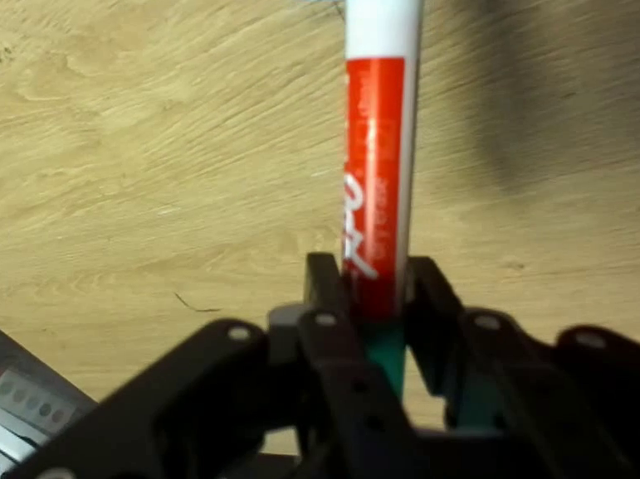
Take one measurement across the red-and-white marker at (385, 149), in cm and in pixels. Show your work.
Physical size ≈ 1.5 cm
Edge pixels: (347, 147), (412, 151)
Size in pixels = √((412 - 347)² + (151 - 147)²) = 65 px
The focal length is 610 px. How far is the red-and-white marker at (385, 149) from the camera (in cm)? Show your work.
Distance = focal length × physical size / size in pixels = 610 × 1.5 / 65 = 14.1 cm
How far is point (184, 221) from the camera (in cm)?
40.0
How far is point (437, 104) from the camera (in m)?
0.27
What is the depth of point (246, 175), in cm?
34.8
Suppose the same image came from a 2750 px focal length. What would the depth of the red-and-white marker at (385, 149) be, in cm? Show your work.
Distance = focal length × physical size / size in pixels = 2750 × 1.5 / 65 = 63.5 cm
